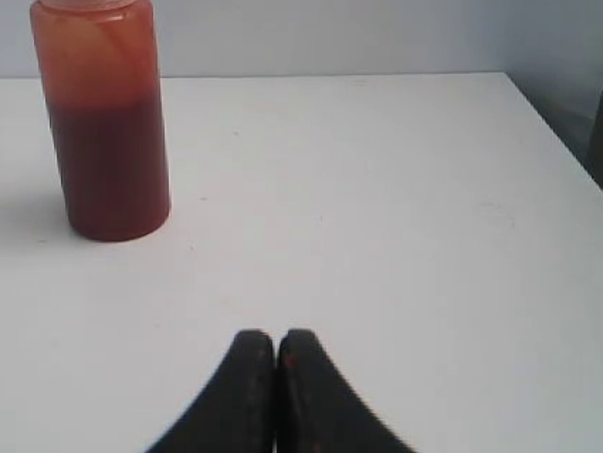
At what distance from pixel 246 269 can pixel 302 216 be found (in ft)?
0.232

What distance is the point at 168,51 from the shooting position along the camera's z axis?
2.237ft

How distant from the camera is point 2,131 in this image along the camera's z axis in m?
0.589

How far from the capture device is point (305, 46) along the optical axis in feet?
2.251

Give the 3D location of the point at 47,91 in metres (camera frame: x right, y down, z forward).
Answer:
(-0.160, -0.085, 0.433)

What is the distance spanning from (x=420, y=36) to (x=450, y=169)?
195 mm

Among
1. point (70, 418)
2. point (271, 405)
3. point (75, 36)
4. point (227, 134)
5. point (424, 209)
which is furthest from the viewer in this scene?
point (227, 134)

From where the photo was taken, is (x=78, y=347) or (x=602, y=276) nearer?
(x=78, y=347)

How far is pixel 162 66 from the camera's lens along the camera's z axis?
0.691 metres

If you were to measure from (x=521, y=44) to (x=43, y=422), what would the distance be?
56.2 centimetres

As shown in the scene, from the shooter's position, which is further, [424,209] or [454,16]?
[454,16]

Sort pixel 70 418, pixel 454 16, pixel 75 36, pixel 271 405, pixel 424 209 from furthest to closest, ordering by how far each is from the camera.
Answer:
pixel 454 16 → pixel 424 209 → pixel 75 36 → pixel 70 418 → pixel 271 405

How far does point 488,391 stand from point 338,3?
42.5 cm

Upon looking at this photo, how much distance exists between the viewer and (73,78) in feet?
1.381

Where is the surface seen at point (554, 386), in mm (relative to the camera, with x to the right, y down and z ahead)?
(128, 81, 365)

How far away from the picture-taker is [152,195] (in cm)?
47.3

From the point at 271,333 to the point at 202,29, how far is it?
38.3 centimetres

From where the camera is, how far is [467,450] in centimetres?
33.0

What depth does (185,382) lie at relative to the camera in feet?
1.172

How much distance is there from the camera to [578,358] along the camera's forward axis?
38.4 centimetres

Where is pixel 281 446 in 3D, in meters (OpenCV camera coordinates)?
(-0.003, 0.032, 0.103)

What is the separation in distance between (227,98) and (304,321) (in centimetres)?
31.7

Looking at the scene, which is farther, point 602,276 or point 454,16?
point 454,16
